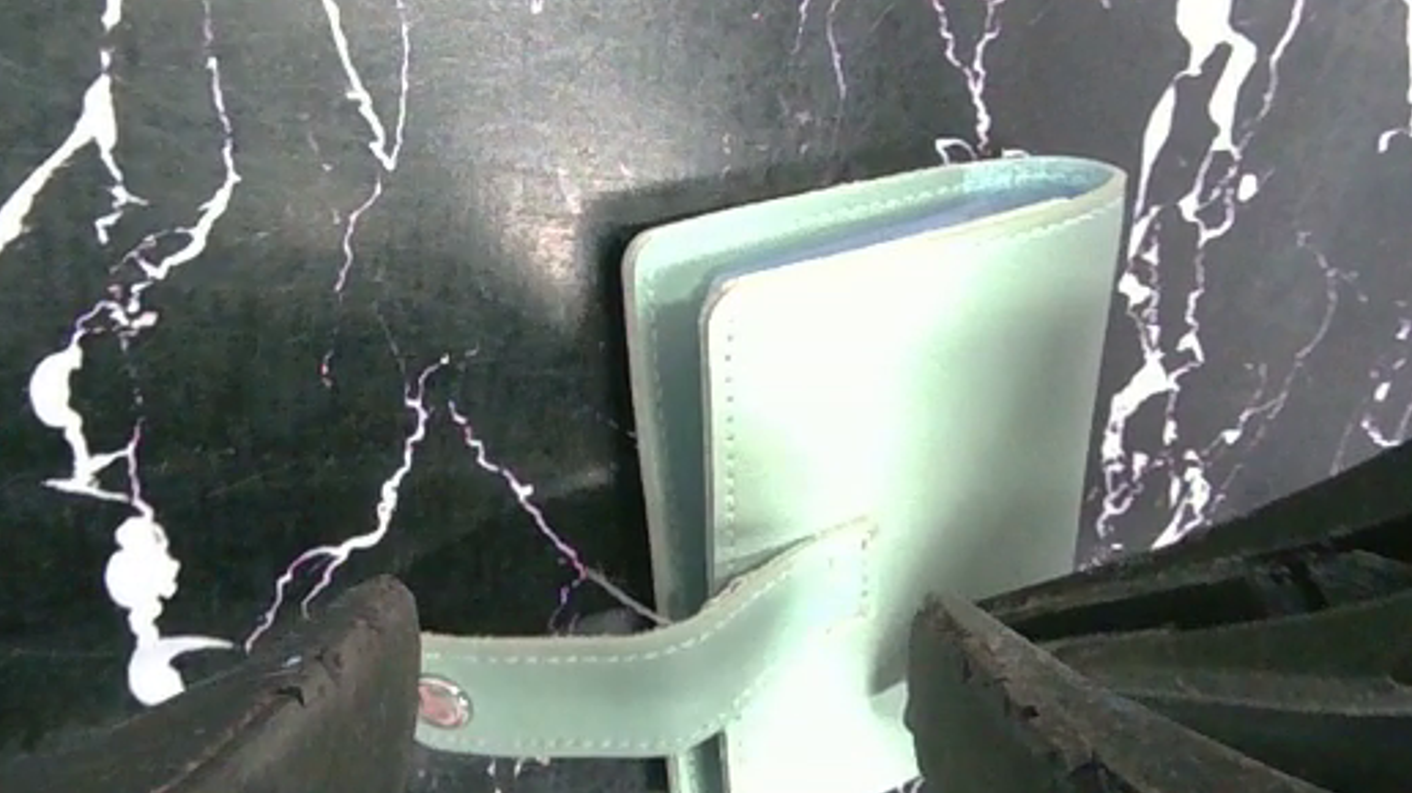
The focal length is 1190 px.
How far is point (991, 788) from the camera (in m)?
0.11
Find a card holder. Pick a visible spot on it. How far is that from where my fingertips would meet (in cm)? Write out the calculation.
Where the fingertips would meet: at (657, 603), depth ≈ 14.9 cm
Card holder: at (871, 315), depth ≈ 16.8 cm
Ahead = object depth - fingertip depth = 16.8 - 14.9 = 1.9 cm
Right of the fingertips ≈ 3.0 cm
Down from the fingertips ≈ -3.9 cm
Straight-line distance = √(ahead² + right² + down²) = √(1.9² + 3.0² + (-3.9)²) = 5.3 cm
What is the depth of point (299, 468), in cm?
15.6
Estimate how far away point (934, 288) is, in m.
0.17
